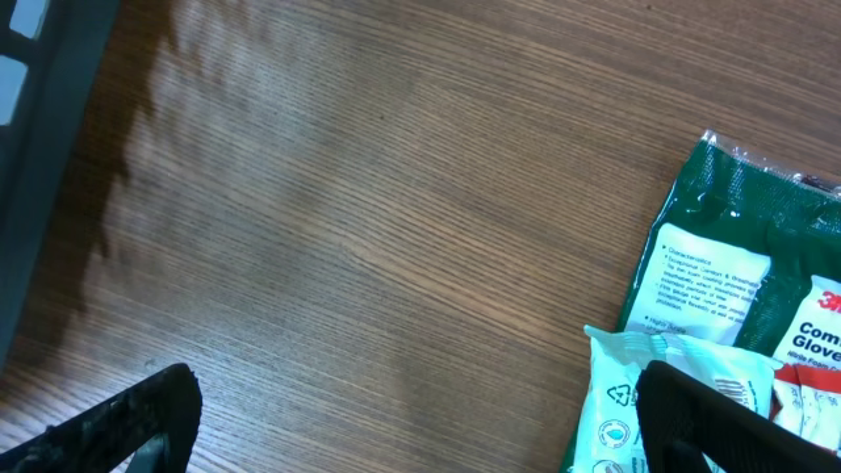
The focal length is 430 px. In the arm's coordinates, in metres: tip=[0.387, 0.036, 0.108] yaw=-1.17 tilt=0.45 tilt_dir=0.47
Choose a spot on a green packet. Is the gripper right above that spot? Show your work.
Green packet: at (743, 243)
Going straight down, the gripper lands at: (428, 304)
Gap right in the picture: about 0.149 m
Gap up in the picture: about 0.032 m
Picture right, in the arm's axes = (cos(yaw), sin(yaw)) = (cos(-1.17), sin(-1.17)) = (0.390, -0.921)
Picture up, in the arm's axes = (-sin(yaw), cos(yaw)) = (0.921, 0.390)
Move = gap right * picture right + gap up * picture up = 0.149 * (0.390, -0.921) + 0.032 * (0.921, 0.390) = (0.088, -0.125) m
Goal = tip + move = (0.387, 0.036) + (0.088, -0.125) = (0.475, -0.089) m
Length of the move = sqrt(0.088^2 + (-0.125)^2) = 0.153 m
Lined up (within 0.02 m)? 0.153 >= 0.02, so no
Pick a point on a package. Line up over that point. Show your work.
Package: at (733, 369)
Going straight down, the gripper lands at: (428, 304)
Gap right in the picture: about 0.135 m
Gap up in the picture: about -0.023 m
Picture right, in the arm's axes = (cos(yaw), sin(yaw)) = (cos(-1.17), sin(-1.17)) = (0.390, -0.921)
Picture up, in the arm's axes = (-sin(yaw), cos(yaw)) = (0.921, 0.390)
Move = gap right * picture right + gap up * picture up = 0.135 * (0.390, -0.921) + (-0.023) * (0.921, 0.390) = (0.031, -0.133) m
Goal = tip + move = (0.387, 0.036) + (0.031, -0.133) = (0.418, -0.097) m
Length of the move = sqrt(0.031^2 + (-0.133)^2) = 0.137 m
Already lined up (within 0.02 m)? 0.137 >= 0.02, so no
